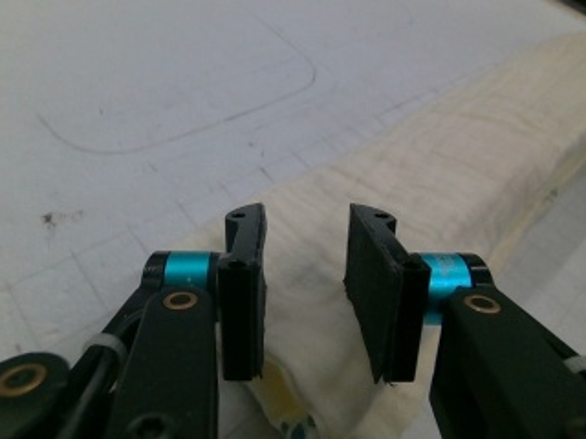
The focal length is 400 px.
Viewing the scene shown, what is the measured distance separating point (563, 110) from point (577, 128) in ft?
0.040

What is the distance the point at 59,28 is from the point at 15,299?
15.1 cm

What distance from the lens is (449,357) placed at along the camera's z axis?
0.068m

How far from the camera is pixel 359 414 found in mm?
89

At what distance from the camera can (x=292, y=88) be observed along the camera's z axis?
20.9 centimetres

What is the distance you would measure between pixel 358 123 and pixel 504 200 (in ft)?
0.268

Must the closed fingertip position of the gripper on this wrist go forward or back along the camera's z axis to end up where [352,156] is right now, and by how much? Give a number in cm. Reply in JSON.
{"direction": "forward", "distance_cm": 5.2}

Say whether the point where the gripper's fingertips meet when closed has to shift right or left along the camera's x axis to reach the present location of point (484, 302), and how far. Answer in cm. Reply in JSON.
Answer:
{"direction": "right", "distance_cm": 3.2}

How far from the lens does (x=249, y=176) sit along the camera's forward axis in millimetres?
163

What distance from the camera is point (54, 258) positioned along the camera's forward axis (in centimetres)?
12.0

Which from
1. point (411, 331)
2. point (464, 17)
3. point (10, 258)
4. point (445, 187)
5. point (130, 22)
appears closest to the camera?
point (411, 331)

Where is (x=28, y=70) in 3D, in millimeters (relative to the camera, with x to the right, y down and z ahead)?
(-119, -67, 170)

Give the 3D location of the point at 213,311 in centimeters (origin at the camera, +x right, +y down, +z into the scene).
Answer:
(-1.4, 1.6, 6.7)

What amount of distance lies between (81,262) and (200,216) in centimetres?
4.3

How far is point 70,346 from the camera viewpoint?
10.6cm

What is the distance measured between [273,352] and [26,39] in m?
0.194

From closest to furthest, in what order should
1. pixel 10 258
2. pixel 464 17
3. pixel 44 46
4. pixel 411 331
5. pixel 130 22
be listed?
pixel 411 331
pixel 10 258
pixel 44 46
pixel 130 22
pixel 464 17

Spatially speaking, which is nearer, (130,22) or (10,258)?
(10,258)

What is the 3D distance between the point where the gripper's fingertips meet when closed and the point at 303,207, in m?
0.020

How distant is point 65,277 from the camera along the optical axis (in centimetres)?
11.8

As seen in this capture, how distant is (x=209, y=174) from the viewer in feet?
0.519

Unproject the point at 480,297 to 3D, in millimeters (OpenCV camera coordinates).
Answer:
(34, 14, 73)

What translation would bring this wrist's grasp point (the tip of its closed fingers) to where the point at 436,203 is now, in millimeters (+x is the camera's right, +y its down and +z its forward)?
(45, -13, 21)

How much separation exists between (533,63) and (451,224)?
13.9 cm

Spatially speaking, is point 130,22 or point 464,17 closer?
point 130,22

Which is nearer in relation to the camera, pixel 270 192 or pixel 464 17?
pixel 270 192

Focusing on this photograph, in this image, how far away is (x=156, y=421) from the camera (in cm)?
4.6
